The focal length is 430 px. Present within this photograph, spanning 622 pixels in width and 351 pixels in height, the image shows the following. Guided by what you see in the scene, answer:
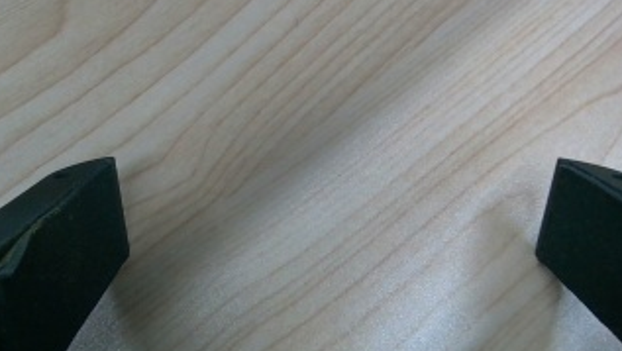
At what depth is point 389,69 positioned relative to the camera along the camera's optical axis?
0.497 ft

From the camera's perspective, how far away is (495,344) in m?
0.119

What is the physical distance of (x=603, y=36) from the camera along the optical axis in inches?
6.33

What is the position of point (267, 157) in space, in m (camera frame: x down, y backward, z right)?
(-0.006, -0.137, -0.014)

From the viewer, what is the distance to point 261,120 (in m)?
0.142

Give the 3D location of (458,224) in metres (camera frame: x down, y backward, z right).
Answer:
(0.015, -0.131, 0.045)

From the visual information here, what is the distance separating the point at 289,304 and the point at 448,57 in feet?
0.335

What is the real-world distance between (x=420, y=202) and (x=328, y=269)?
0.117 ft

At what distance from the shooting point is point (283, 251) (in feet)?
0.414

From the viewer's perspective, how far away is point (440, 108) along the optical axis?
146 mm

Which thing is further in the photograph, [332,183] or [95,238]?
[332,183]

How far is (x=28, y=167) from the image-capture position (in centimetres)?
13.3

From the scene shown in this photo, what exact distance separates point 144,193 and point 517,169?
119mm

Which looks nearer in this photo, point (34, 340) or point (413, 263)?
point (34, 340)

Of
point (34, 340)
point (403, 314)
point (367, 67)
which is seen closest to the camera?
point (34, 340)

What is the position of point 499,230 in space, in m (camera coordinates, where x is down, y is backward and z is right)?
(0.017, -0.131, 0.057)

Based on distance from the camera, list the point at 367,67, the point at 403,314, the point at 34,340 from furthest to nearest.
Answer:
the point at 367,67 → the point at 403,314 → the point at 34,340

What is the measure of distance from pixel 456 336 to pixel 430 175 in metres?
0.048

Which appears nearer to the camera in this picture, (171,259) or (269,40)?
(171,259)

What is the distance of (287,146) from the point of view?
13.9 centimetres

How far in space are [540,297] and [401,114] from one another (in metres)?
0.069

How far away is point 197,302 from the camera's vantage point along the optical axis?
12.0 centimetres
